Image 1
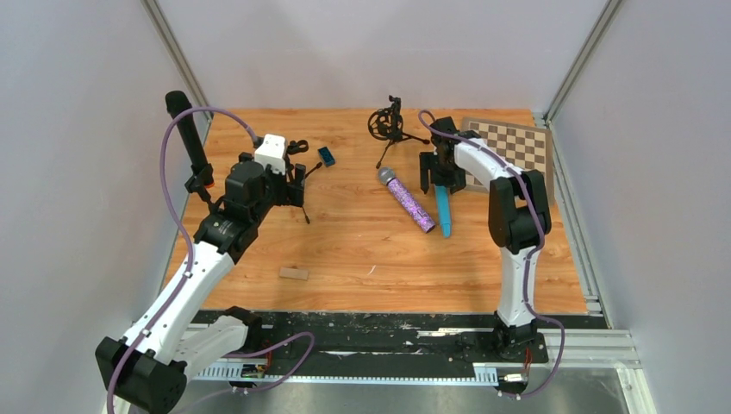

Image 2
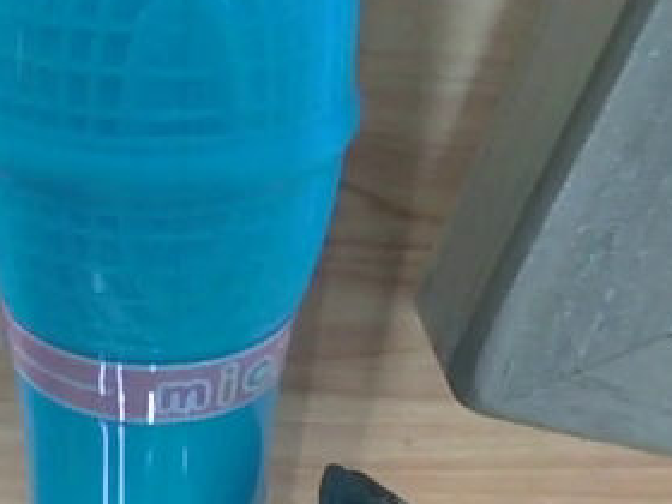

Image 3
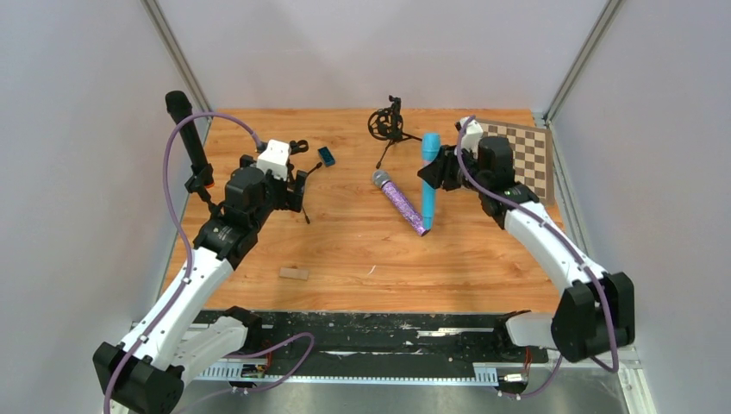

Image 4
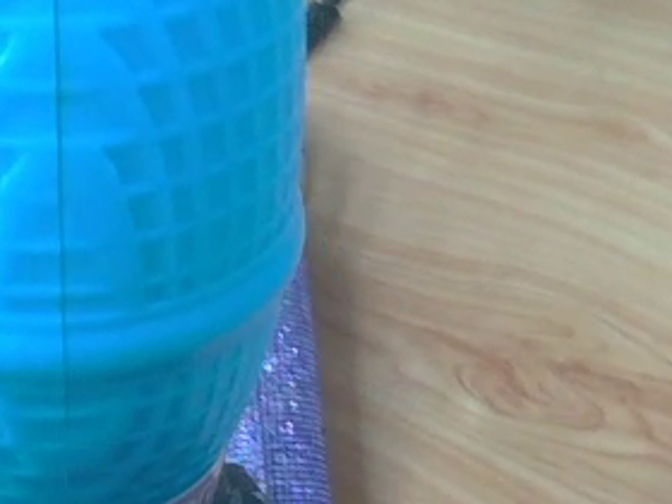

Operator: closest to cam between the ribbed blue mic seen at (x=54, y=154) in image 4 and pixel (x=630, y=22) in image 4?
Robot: ribbed blue mic seen at (x=54, y=154) in image 4
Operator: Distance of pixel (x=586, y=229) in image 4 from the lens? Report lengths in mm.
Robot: 362
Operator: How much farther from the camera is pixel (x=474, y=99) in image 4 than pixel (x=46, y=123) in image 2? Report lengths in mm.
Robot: 287
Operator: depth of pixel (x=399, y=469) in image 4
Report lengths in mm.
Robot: 344
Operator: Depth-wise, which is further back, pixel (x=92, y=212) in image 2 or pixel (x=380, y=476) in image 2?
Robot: pixel (x=380, y=476) in image 2
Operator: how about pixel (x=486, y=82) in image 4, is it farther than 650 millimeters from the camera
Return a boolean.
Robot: False
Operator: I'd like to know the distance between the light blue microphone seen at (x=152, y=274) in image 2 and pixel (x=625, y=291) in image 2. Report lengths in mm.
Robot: 62
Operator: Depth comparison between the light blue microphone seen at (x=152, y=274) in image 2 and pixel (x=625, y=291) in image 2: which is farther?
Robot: pixel (x=625, y=291) in image 2
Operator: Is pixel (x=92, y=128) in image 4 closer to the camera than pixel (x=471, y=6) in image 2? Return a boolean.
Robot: True
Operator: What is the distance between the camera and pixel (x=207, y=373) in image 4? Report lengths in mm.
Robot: 87
